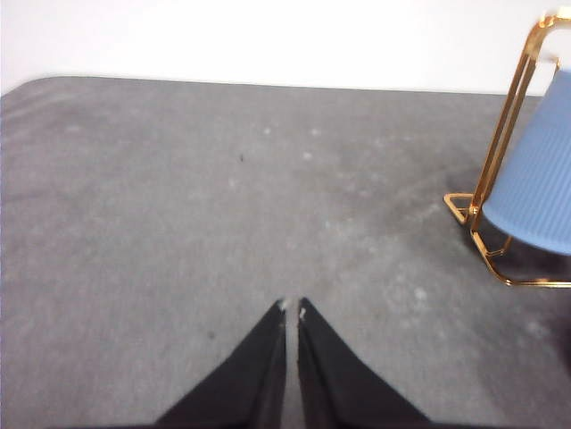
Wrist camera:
The point at (244, 246) nearer to the lens than the point at (484, 361)? Answer: No
The point at (166, 244) nearer to the lens than the point at (537, 118)? Answer: No
The point at (362, 17) nearer to the lens than the point at (11, 302)? Answer: No
I need the actual distance from the point at (166, 244) to the point at (178, 347), not the on-screen one. Answer: ~0.105 m
Tell me how far into the scene the point at (178, 347) sits, measured from the camera. Answer: ~0.253 m
Estimate the distance that separates the point at (244, 246) and the point at (484, 361). Answer: ~0.191 m
distance the point at (11, 302) and the point at (537, 118) Answer: ~0.379 m
